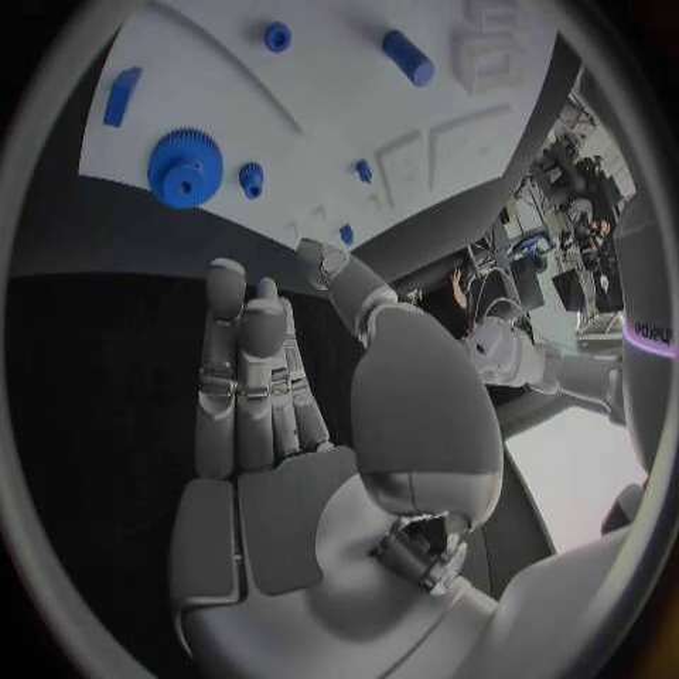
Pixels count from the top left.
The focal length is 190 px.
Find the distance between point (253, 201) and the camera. 17.5 cm
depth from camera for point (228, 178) 13.7 cm
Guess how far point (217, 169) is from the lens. 10.8 cm
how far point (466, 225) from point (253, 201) 53.2 cm
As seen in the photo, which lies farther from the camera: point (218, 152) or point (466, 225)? point (466, 225)
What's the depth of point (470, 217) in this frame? 37.8 cm
